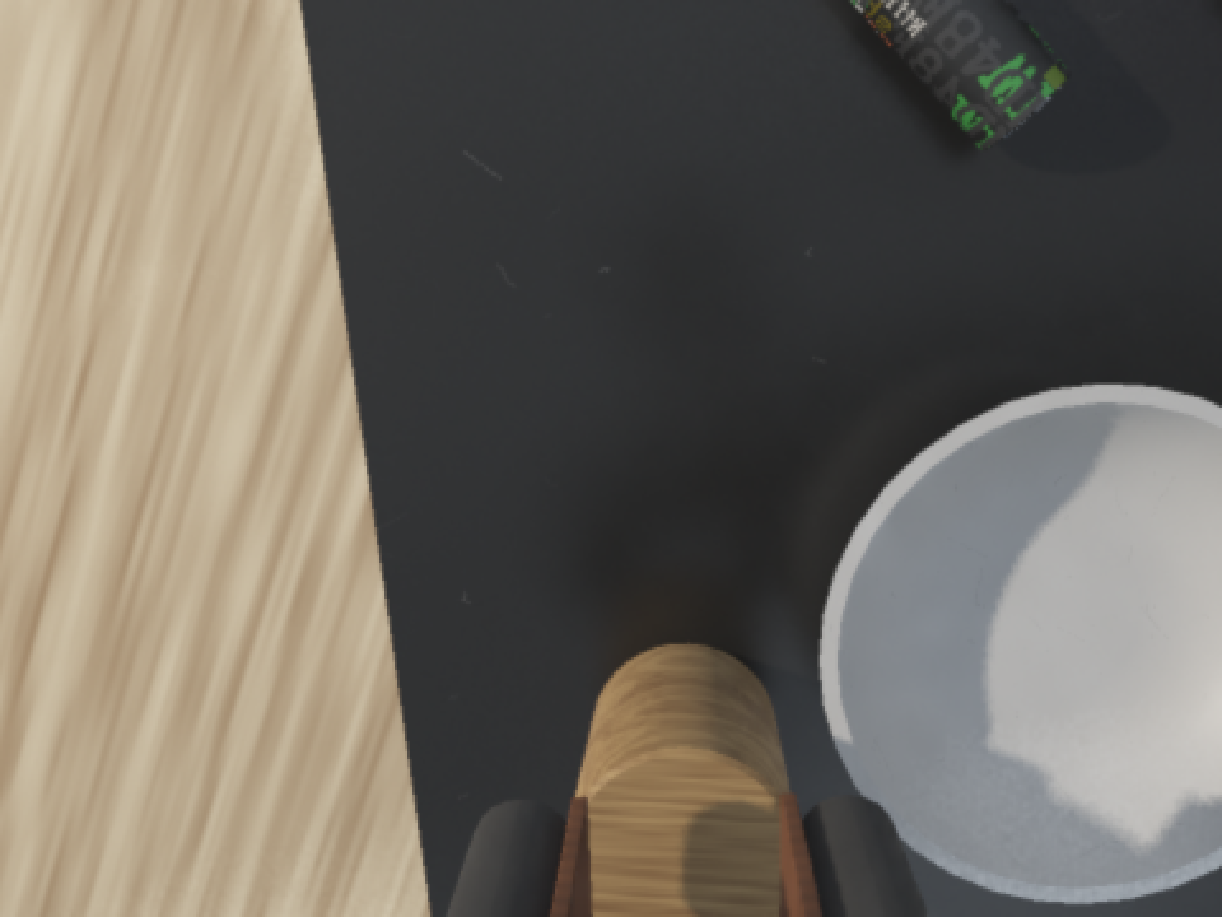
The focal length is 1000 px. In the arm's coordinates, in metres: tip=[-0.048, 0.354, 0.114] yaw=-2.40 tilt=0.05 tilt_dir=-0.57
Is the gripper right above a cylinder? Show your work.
Cylinder: at (683, 788)
Going straight down, the gripper lands at: (685, 799)
Offset right in the picture ≈ -0.001 m
Offset up in the picture ≈ 0.002 m
Picture right, in the arm's axes = (cos(yaw), sin(yaw)) = (cos(-2.40), sin(-2.40)) = (-0.737, -0.675)
Picture up, in the arm's axes = (-sin(yaw), cos(yaw)) = (0.675, -0.737)
Move = offset right * picture right + offset up * picture up = -0.001 * (-0.737, -0.675) + 0.002 * (0.675, -0.737) = (0.002, -0.001) m
Goal = tip + move = (-0.048, 0.354) + (0.002, -0.001) = (-0.046, 0.353) m
Length of the move = sqrt(0.002^2 + (-0.001)^2) = 0.002 m
Lined up (within 0.02 m)? 0.002 < 0.02, so yes
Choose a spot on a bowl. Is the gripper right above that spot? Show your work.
Bowl: at (1095, 643)
Going straight down, the gripper lands at: (685, 799)
Offset right in the picture ≈ 0.080 m
Offset up in the picture ≈ 0.008 m
Picture right, in the arm's axes = (cos(yaw), sin(yaw)) = (cos(-2.40), sin(-2.40)) = (-0.737, -0.675)
Picture up, in the arm's axes = (-sin(yaw), cos(yaw)) = (0.675, -0.737)
Move = offset right * picture right + offset up * picture up = 0.080 * (-0.737, -0.675) + 0.008 * (0.675, -0.737) = (-0.054, -0.060) m
Goal = tip + move = (-0.048, 0.354) + (-0.054, -0.060) = (-0.102, 0.294) m
Length of the move = sqrt((-0.054)^2 + (-0.060)^2) = 0.081 m
Lined up (within 0.02 m)? 0.081 >= 0.02, so no
